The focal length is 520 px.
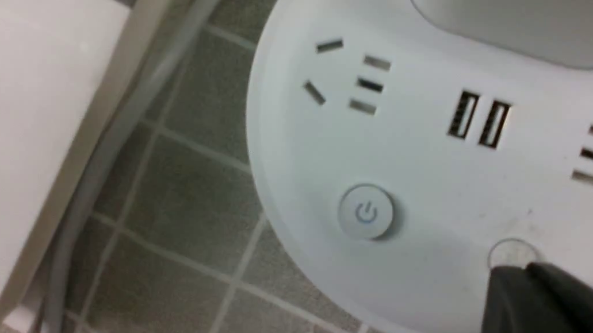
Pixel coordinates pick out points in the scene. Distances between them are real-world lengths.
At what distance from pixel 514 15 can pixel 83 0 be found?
114mm

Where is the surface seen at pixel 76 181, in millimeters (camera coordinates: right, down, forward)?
(-67, 5, 165)

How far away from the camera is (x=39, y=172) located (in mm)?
158

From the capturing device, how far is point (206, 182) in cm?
18.6

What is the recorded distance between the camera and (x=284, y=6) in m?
0.150

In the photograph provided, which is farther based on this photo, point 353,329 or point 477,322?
point 353,329

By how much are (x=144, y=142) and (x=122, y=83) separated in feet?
0.109

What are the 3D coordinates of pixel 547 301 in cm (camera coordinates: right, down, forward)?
(4.2, 2.3, 8.5)

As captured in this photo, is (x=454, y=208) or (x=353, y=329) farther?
(x=353, y=329)

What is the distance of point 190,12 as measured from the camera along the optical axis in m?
0.170

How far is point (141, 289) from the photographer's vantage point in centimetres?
19.3

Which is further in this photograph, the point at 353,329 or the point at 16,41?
the point at 353,329

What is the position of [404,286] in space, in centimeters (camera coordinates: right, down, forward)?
(3.0, 3.4, 14.6)

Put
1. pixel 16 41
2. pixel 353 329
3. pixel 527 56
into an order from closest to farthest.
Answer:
pixel 527 56 → pixel 16 41 → pixel 353 329

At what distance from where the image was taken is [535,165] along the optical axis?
5.40 inches

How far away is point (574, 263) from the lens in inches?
5.41

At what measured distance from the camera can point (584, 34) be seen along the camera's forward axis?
0.109 meters

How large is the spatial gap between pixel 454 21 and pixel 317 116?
4.4 centimetres

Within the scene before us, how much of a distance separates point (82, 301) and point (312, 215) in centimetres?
10.1

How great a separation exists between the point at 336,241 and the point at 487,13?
0.237 ft

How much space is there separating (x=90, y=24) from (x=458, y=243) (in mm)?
119

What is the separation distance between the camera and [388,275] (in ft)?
0.481

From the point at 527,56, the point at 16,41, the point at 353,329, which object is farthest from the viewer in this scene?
the point at 353,329
